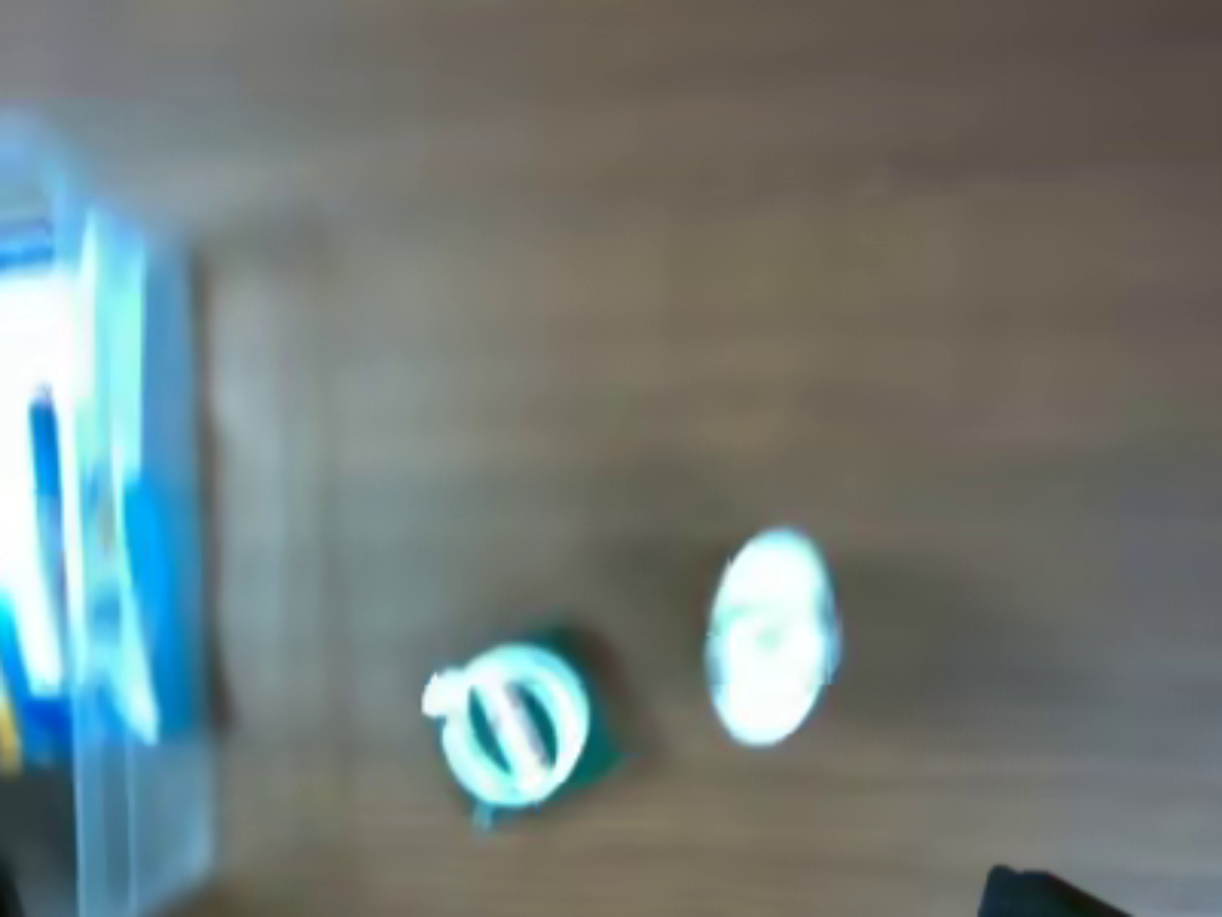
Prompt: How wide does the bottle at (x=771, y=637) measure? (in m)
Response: 0.040 m

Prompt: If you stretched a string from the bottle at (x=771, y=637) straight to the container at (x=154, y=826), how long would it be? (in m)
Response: 0.310 m

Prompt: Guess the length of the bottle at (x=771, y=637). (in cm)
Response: 6.0 cm

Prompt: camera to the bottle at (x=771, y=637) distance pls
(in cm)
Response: 27.4 cm

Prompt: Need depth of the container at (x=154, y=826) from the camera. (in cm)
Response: 44.7 cm

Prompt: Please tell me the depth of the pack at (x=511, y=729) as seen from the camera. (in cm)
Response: 38.2 cm

